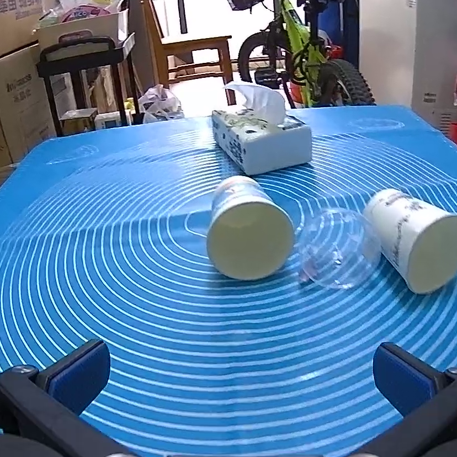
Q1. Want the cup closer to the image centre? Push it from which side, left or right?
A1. right

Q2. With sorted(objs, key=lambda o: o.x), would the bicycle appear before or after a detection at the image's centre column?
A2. after

